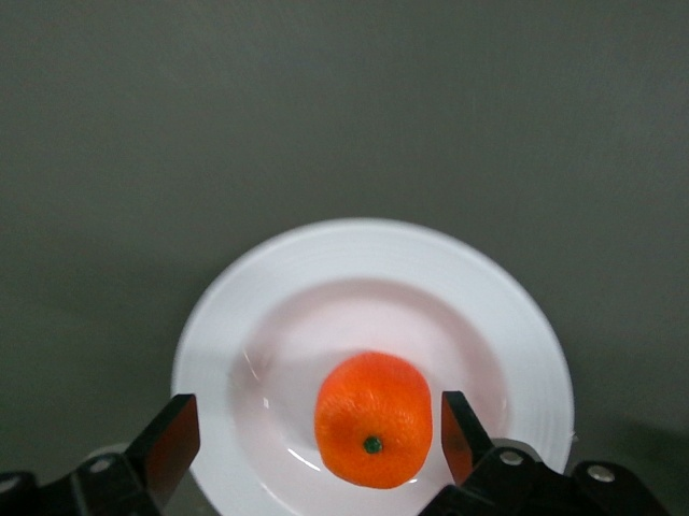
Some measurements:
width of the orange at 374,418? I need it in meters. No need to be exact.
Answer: About 0.06 meters across.
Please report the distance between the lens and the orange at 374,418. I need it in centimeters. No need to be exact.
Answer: Approximately 21 centimeters.
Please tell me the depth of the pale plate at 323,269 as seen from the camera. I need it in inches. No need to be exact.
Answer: 10 inches, roughly.
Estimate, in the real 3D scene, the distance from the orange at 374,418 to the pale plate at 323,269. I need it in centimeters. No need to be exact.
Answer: It's about 9 centimeters.
